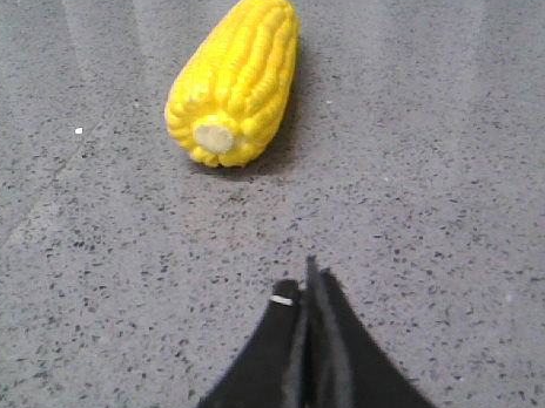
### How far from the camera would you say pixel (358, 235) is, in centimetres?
The depth is 23 cm.

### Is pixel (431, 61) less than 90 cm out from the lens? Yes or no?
yes

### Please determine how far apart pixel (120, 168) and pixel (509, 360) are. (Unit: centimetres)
About 18 cm apart.

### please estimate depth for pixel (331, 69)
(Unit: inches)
The depth is 14 in.

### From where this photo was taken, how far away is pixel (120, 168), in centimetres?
Roughly 27 cm from the viewpoint.

